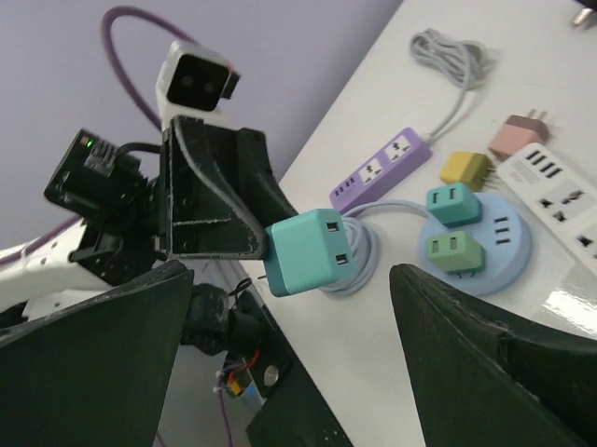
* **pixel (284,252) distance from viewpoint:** 20 cm
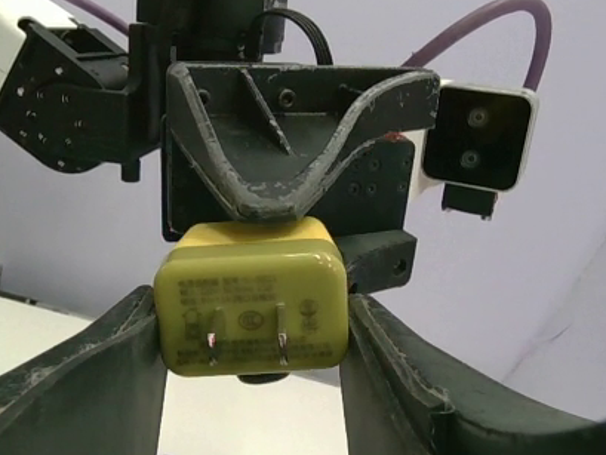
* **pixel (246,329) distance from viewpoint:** 12 cm
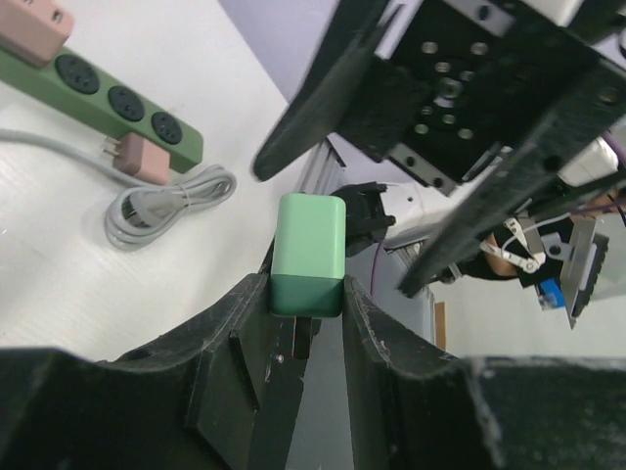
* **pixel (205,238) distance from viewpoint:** 43 cm
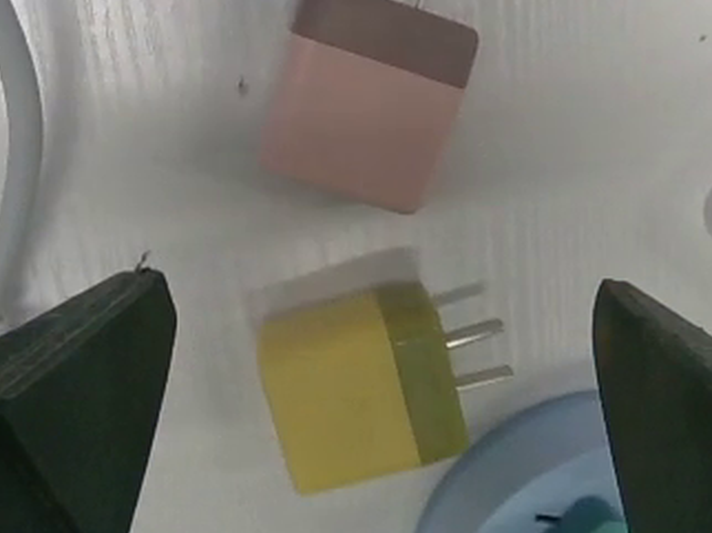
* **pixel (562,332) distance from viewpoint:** 24 cm
